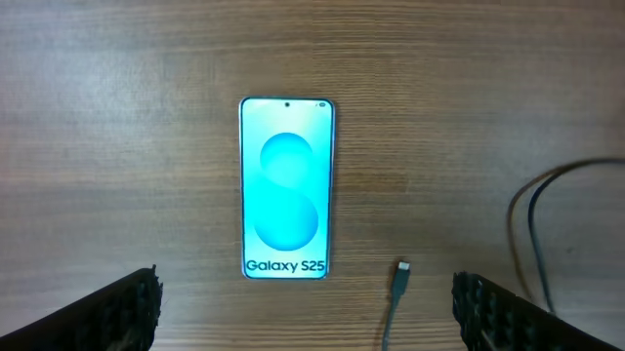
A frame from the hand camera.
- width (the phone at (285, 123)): 70mm
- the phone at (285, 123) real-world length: 145mm
